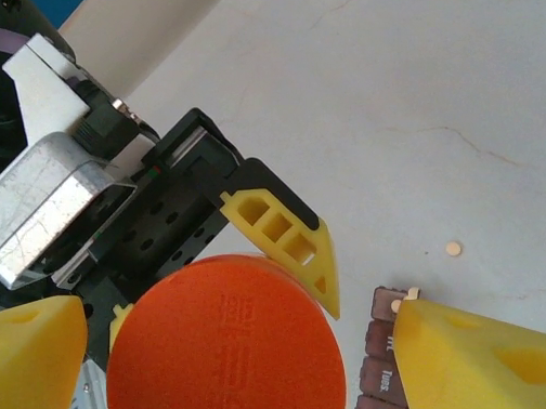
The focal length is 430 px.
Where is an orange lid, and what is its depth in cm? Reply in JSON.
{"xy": [228, 343], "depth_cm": 8.7}
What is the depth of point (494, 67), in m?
0.394
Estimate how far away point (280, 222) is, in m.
0.169
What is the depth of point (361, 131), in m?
0.446
